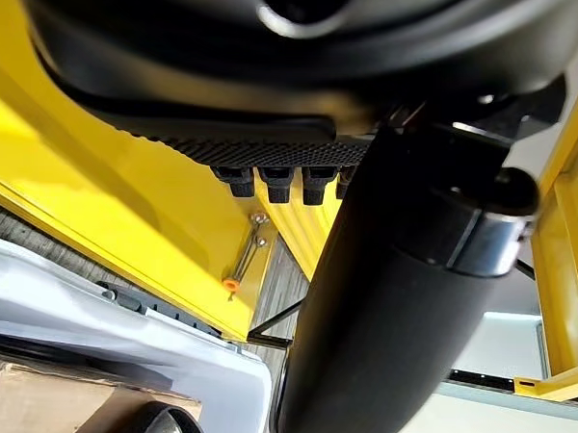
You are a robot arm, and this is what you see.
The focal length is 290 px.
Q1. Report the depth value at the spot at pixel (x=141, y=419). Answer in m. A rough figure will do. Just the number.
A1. 0.28

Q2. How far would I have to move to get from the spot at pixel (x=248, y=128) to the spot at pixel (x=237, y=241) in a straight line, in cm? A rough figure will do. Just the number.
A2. 73

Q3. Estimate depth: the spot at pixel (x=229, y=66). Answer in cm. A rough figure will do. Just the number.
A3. 5

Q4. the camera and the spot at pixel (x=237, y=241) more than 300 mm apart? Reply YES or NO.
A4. YES

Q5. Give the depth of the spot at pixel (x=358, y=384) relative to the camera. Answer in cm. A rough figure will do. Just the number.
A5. 7

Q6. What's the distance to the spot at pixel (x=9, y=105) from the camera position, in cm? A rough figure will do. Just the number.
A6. 37

